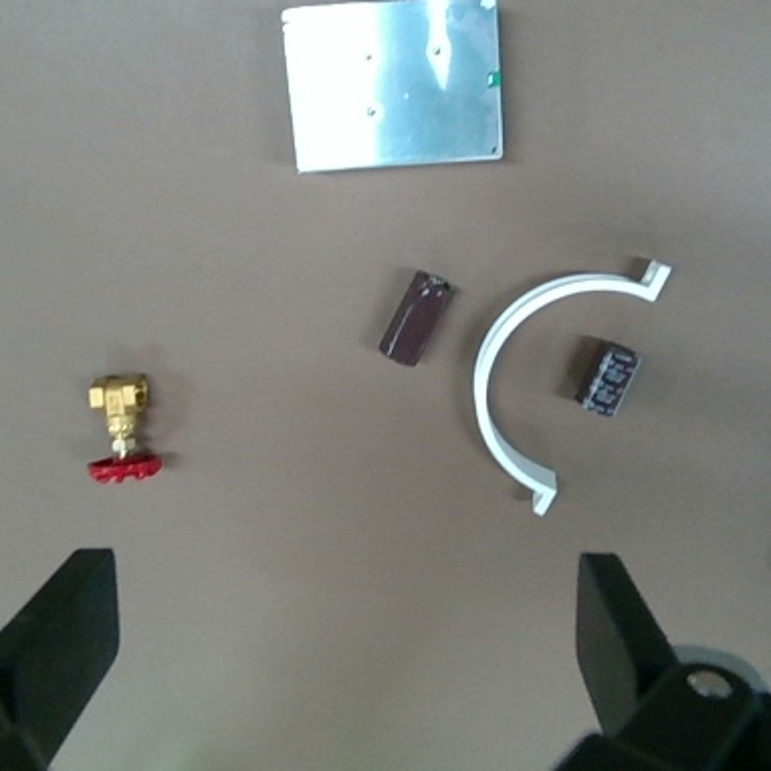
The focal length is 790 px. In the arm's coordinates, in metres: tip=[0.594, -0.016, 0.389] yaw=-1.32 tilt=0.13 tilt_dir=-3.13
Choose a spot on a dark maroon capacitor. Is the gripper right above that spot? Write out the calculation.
Dark maroon capacitor: pixel (422, 305)
Spot straight below the gripper: (398, 266)
Gap right in the image ~ 0.017 m
Gap up in the image ~ -0.023 m
Image right, in the arm's axes = (cos(yaw), sin(yaw)) = (cos(-1.32), sin(-1.32)) = (0.248, -0.969)
Image up, in the arm's axes = (-sin(yaw), cos(yaw)) = (0.969, 0.248)
Move = gap right * image right + gap up * image up = 0.017 * (0.248, -0.969) + (-0.023) * (0.969, 0.248) = (-0.018, -0.022) m
Goal = tip + move = (0.594, -0.016) + (-0.018, -0.022) = (0.576, -0.038) m
Length of the move = sqrt((-0.018)**2 + (-0.022)**2) = 0.028 m
Lined up (within 0.02 m)? 0.028 >= 0.02, so no
